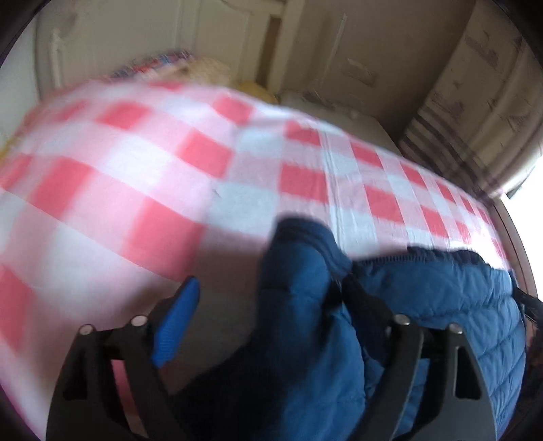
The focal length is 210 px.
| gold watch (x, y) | not in view |
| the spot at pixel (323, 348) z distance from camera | 0.090 metres |
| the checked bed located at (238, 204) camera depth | 0.197 metres |
